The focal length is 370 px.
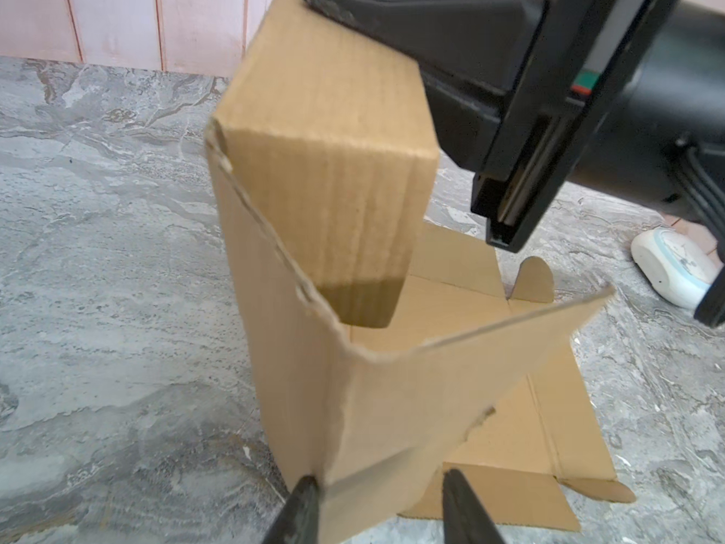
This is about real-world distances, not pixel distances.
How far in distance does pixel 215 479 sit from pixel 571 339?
311 millimetres

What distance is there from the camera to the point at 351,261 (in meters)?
0.095

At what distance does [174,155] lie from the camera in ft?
1.031

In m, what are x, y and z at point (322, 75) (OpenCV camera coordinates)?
(-0.010, -0.047, 0.096)

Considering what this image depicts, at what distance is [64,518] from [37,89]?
0.308 meters

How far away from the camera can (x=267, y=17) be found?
11.6 centimetres

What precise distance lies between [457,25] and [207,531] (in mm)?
220

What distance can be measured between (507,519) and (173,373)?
0.217 m

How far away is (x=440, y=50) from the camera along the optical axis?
11.0cm

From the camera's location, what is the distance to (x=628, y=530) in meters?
0.240

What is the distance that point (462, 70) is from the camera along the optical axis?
109mm

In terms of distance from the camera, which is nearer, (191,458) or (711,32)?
(711,32)

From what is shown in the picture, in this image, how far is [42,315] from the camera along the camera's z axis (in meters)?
0.213

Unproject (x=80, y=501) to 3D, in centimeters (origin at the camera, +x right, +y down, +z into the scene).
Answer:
(-12.8, 9.8, 17.1)

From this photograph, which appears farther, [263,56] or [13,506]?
[13,506]

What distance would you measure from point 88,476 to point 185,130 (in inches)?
10.37

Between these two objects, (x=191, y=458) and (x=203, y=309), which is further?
(x=203, y=309)

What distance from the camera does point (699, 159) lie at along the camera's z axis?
10.3cm

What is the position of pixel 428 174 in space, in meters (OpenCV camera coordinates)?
(0.015, -0.020, 0.081)

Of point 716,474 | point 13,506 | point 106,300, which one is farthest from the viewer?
point 716,474

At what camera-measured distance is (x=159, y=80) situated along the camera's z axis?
366 mm

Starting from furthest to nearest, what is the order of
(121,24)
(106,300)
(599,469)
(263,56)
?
(121,24) → (599,469) → (106,300) → (263,56)

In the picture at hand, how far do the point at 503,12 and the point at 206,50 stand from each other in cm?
38.0
